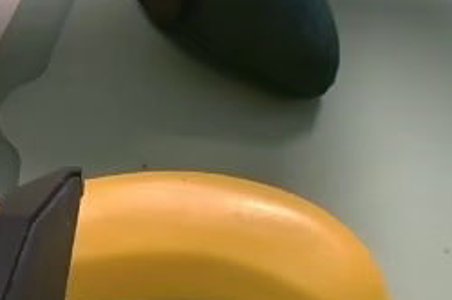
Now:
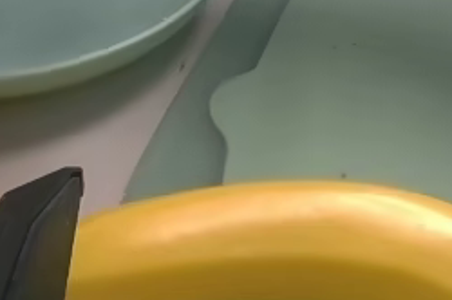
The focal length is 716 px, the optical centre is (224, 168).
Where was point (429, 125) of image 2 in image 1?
[227, 101]
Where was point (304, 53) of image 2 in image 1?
[96, 49]
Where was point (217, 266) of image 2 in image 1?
hidden
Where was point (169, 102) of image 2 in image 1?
out of view
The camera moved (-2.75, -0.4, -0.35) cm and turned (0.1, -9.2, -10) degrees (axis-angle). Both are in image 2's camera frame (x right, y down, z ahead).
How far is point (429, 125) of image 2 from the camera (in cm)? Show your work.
Same point in image 1: (227, 101)
Lens distortion: small
Corrected for the turn = (227, 101) rotated by (-0.1, 9.2, 10) degrees = (354, 113)
Shift in x = 354 − 429 = -75 px
Pixels from centre = 354 − 224 = 130 px
Depth = (focal length × move right − pixels from centre × move ahead) ÷ shift = (716 × (-2.75) − 130 × (-0.35)) ÷ (-75) = (-1969 − (-45.5)) ÷ (-75) = -1923.5 ÷ (-75) = 25.6 cm
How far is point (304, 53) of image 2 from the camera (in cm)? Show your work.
Same point in image 1: (96, 49)
Lens distortion: small
Corrected for the turn = (96, 49) rotated by (-0.1, 9.2, 10) degrees = (234, 42)
Shift in x = 234 − 304 = -70 px
Pixels from centre = 234 − 224 = 10 px
Depth = (focal length × move right − pixels from centre × move ahead) ÷ shift = (716 × (-2.75) − 10 × (-0.35)) ÷ (-70) = (-1969 − (-3.5)) ÷ (-70) = -1965.5 ÷ (-70) = 28.1 cm
